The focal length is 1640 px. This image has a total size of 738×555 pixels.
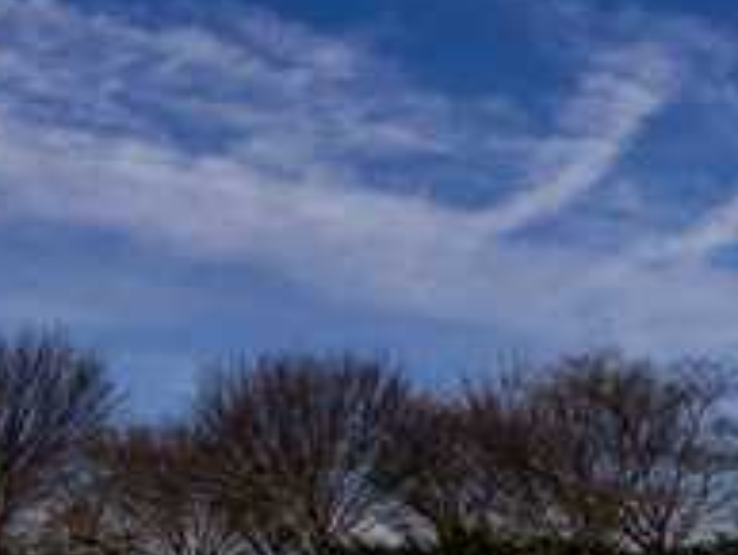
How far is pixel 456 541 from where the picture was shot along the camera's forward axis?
90.6 feet

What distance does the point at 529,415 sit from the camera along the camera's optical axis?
4373cm

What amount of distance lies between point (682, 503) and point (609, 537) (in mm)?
2364

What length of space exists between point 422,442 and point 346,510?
2767mm

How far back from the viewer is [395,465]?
44123mm

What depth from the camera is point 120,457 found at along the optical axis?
45.8 m

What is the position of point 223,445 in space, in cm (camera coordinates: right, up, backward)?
(-392, -462, -4506)

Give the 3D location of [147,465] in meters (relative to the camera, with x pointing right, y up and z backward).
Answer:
(-6.07, -5.20, -45.79)

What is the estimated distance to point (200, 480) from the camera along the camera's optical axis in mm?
44877

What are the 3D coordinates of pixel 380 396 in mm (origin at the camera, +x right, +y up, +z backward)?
(338, -3270, -45009)

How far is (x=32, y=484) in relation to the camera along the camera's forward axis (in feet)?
145

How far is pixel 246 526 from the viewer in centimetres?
4432

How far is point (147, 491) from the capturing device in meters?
45.6

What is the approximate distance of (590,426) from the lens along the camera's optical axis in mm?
42920
